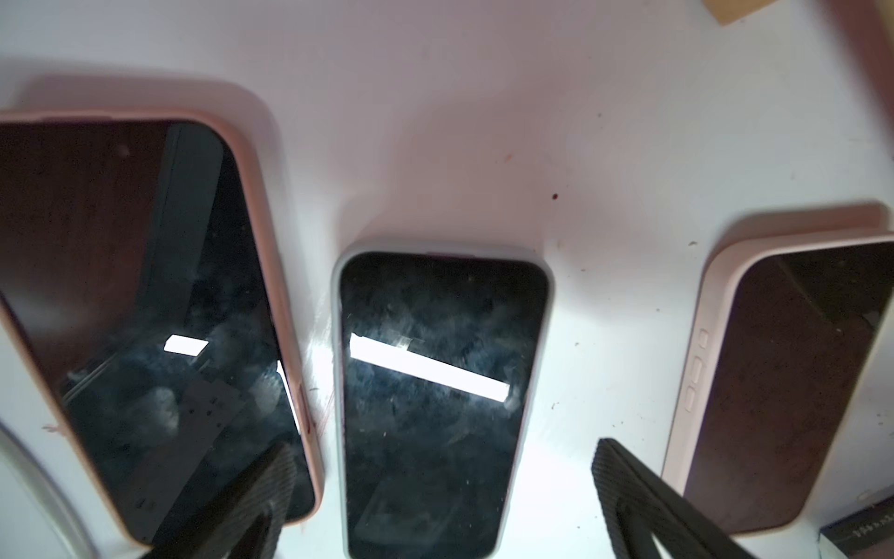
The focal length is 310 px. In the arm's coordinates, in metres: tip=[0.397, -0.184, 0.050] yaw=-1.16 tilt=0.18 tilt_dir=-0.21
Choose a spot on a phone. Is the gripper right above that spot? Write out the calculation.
Phone: at (439, 317)
Where the gripper would land: (435, 385)
Offset right in the image ≈ 0.001 m
Offset up in the image ≈ 0.028 m
Image right, in the arm's axes = (cos(yaw), sin(yaw)) = (cos(-1.16), sin(-1.16)) = (0.399, -0.917)
Image up, in the arm's axes = (-sin(yaw), cos(yaw)) = (0.917, 0.399)
Move = offset right * image right + offset up * image up = 0.001 * (0.399, -0.917) + 0.028 * (0.917, 0.399) = (0.026, 0.010) m
Goal = tip + move = (0.397, -0.184) + (0.026, 0.010) = (0.423, -0.174) m
Length of the move = sqrt(0.026^2 + 0.010^2) = 0.028 m
Lined up (within 0.02 m)? 0.028 >= 0.02, so no
